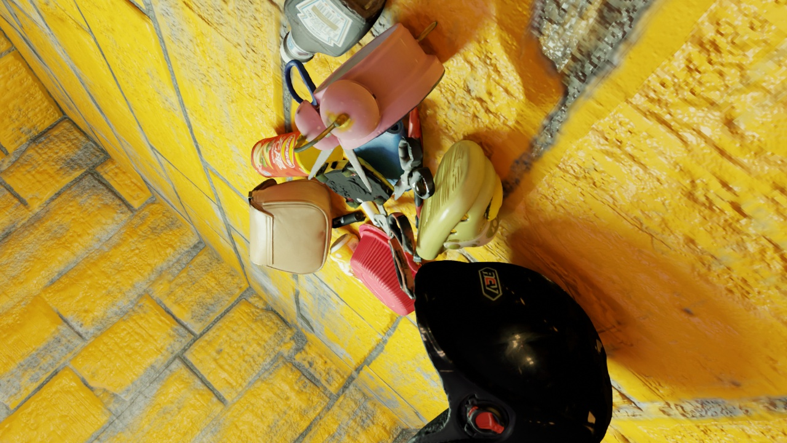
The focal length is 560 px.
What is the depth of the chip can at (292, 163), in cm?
87.0
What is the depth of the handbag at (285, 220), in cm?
101.4
